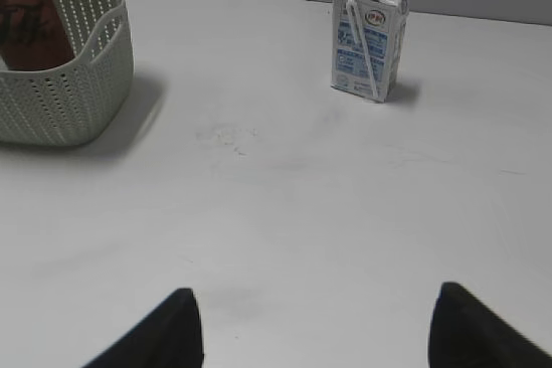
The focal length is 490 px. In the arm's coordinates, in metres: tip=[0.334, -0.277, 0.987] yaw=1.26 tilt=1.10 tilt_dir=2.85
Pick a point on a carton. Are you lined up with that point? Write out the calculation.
Carton: at (383, 17)
Spot straight below the gripper: below the picture
Gap right in the picture ≈ 0.065 m
Gap up in the picture ≈ 0.390 m
Picture right, in the arm's axes = (cos(yaw), sin(yaw)) = (cos(1.26), sin(1.26)) = (0.306, 0.952)
Picture up, in the arm's axes = (-sin(yaw), cos(yaw)) = (-0.952, 0.306)
Move = gap right × picture right + gap up × picture up = 0.065 × (0.306, 0.952) + 0.390 × (-0.952, 0.306) = (-0.351, 0.181) m
Goal = tip + move = (0.334, -0.277) + (-0.351, 0.181) = (-0.017, -0.096) m
Length of the move = √((-0.351)² + 0.181²) = 0.395 m
Lined up (within 0.02 m)? 0.395 ≥ 0.02, so no
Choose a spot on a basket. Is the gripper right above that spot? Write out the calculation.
Basket: at (61, 106)
Spot straight below the gripper: below the picture
Gap right in the picture ≈ -0.215 m
Gap up in the picture ≈ 0.286 m
Picture right, in the arm's axes = (cos(yaw), sin(yaw)) = (cos(1.26), sin(1.26)) = (0.306, 0.952)
Picture up, in the arm's axes = (-sin(yaw), cos(yaw)) = (-0.952, 0.306)
Move = gap right × picture right + gap up × picture up = -0.215 × (0.306, 0.952) + 0.286 × (-0.952, 0.306) = (-0.338, -0.117) m
Goal = tip + move = (0.334, -0.277) + (-0.338, -0.117) = (-0.004, -0.394) m
Length of the move = √((-0.338)² + (-0.117)²) = 0.358 m
Lined up (within 0.02 m)? 0.358 ≥ 0.02, so no
